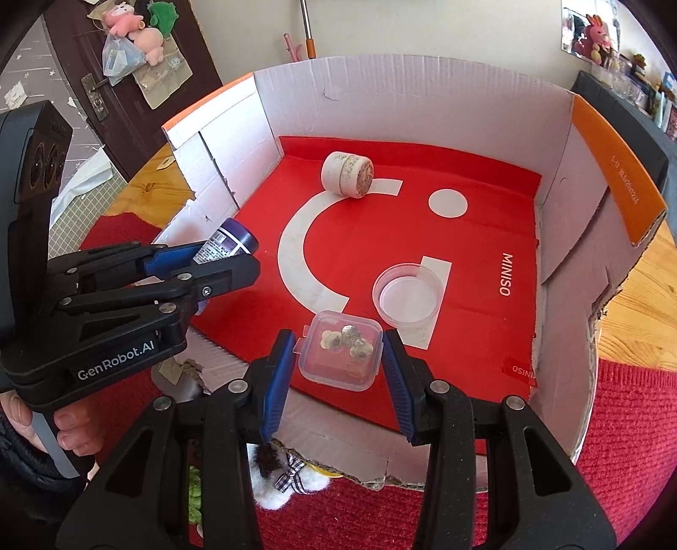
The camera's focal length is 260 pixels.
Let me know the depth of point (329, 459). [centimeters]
8
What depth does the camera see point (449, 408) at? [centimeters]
6
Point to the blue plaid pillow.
blue plaid pillow not found
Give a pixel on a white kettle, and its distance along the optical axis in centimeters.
not in the image
